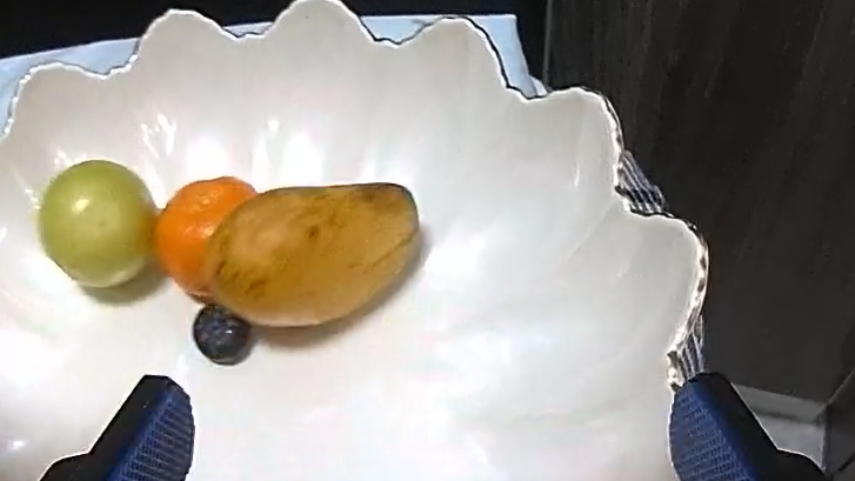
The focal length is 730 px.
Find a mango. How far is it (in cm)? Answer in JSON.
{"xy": [292, 258], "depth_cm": 21.4}
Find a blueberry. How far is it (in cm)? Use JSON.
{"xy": [220, 332], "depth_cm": 23.7}
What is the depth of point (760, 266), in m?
0.527
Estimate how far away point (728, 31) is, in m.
0.401
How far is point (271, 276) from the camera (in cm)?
21.3
